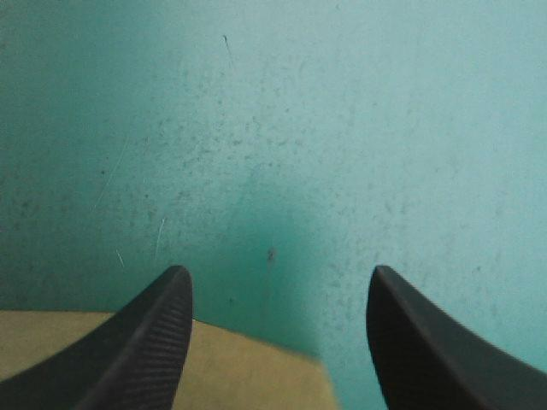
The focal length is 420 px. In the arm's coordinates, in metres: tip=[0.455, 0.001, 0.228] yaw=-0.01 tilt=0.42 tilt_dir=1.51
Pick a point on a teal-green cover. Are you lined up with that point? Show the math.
Teal-green cover: pixel (282, 128)
Going straight down, the gripper lands at: (268, 248)
Gap right in the image ≈ 0.007 m
Gap up in the image ≈ 0.077 m
Image right, in the arm's axes = (cos(yaw), sin(yaw)) = (cos(-0.01), sin(-0.01)) = (1.000, -0.010)
Image up, in the arm's axes = (-sin(yaw), cos(yaw)) = (0.010, 1.000)
Move = gap right * image right + gap up * image up = 0.007 * (1.000, -0.010) + 0.077 * (0.010, 1.000) = (0.008, 0.077) m
Target = tip + move = (0.455, 0.001) + (0.008, 0.077) = (0.463, 0.078) m
Distance to move = sqrt(0.008^2 + 0.077^2) = 0.077 m
Lined up (within 0.02 m)? 0.077 >= 0.02, so no
